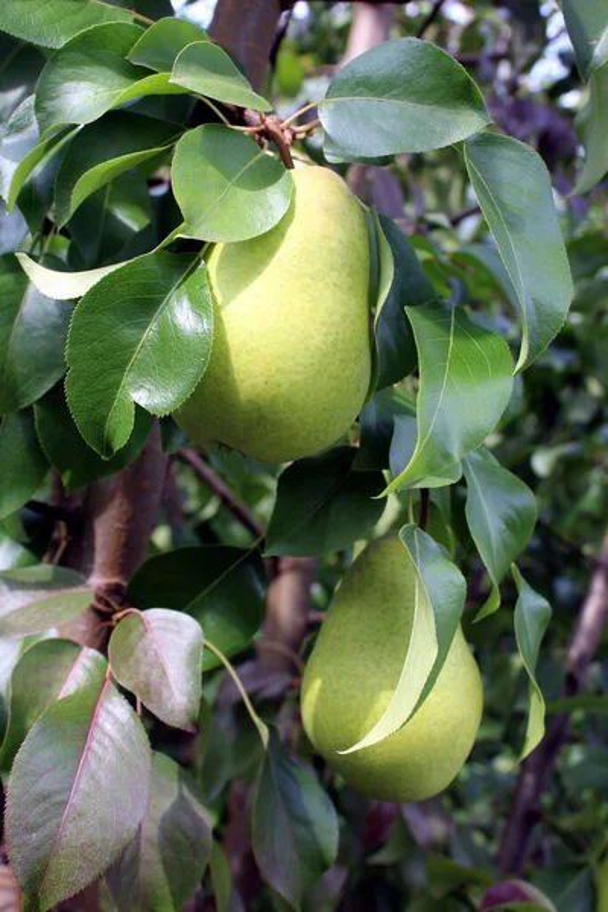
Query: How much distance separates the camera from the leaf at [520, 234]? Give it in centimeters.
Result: Around 52.0 cm.
